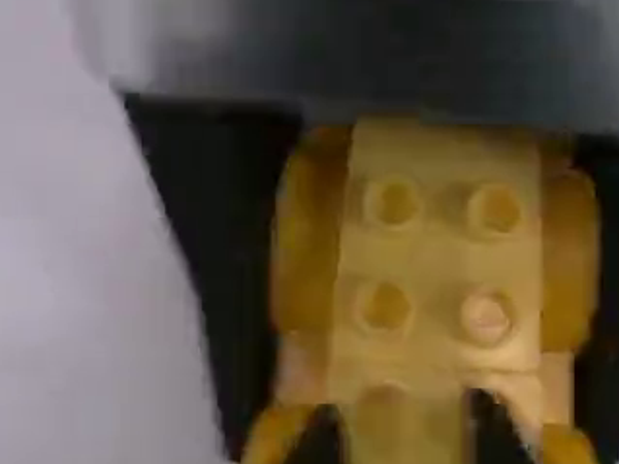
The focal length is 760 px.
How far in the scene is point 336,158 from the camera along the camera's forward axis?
120mm

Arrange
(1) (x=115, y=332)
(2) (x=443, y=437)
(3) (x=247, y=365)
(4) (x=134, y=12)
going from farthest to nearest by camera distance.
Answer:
1. (1) (x=115, y=332)
2. (3) (x=247, y=365)
3. (2) (x=443, y=437)
4. (4) (x=134, y=12)

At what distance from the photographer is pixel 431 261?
10.6cm

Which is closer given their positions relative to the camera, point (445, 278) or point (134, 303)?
point (445, 278)

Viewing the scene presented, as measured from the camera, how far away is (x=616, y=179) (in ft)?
0.388

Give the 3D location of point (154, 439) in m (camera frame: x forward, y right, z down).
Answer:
(0.154, -0.029, 0.039)

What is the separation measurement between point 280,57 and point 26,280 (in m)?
0.104

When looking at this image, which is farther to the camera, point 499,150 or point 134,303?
point 134,303

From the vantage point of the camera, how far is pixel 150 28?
81 millimetres

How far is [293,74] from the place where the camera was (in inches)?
3.17

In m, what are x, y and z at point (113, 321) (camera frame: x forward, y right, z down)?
(0.161, -0.039, 0.018)

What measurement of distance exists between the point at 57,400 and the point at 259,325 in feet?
0.184

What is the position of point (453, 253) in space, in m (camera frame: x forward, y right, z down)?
(0.106, 0.020, 0.003)

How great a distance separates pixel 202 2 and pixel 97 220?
0.097 m

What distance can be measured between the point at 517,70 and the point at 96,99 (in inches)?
4.83

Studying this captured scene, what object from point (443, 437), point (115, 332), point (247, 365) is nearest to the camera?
point (443, 437)

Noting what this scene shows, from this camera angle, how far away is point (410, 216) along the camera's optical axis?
10.6 cm

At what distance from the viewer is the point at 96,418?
0.156 m

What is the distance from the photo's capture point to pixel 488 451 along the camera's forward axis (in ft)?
0.252

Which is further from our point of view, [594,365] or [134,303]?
[134,303]

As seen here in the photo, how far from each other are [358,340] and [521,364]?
0.023 m

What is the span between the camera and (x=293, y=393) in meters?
0.121

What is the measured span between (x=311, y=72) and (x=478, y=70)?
18mm
